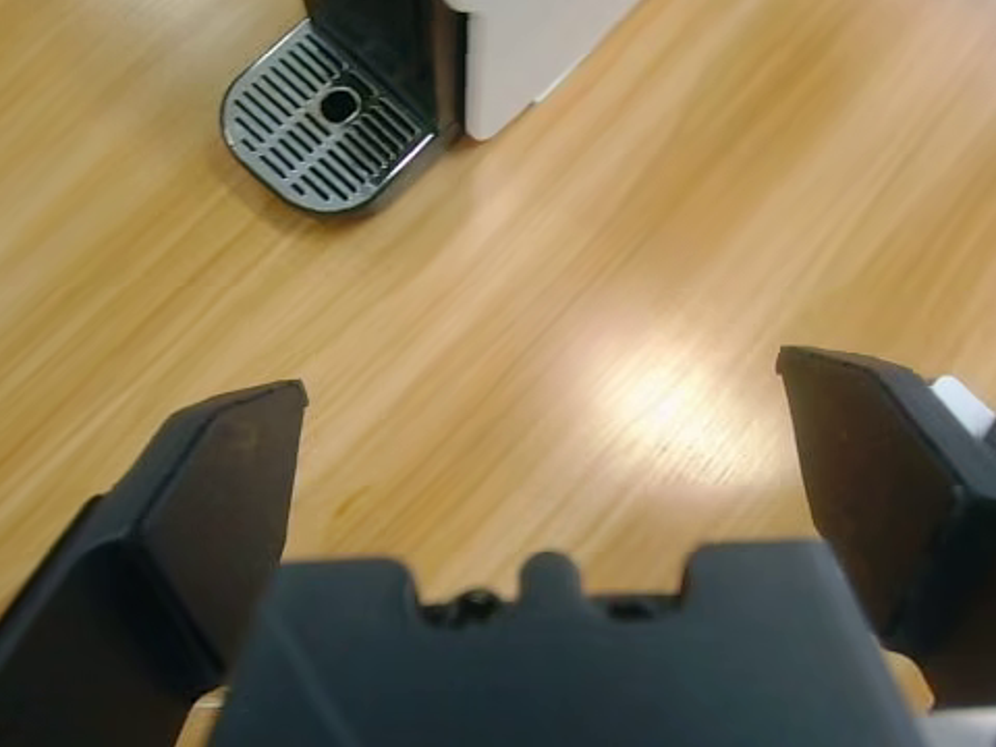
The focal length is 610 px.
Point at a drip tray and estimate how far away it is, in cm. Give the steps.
Location: (310, 121)
Edge pixels: (248, 69), (385, 186)
Span in pixels = sqrt((385 - 248)**2 + (186 - 69)**2) = 180 px
True span ~ 8.3 cm
Depth = focal length * true span / span in pixels = 610 * 8.3 / 180 = 28.1 cm
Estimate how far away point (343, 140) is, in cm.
29.0
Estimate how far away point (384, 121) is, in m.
0.295
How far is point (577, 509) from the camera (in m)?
0.312
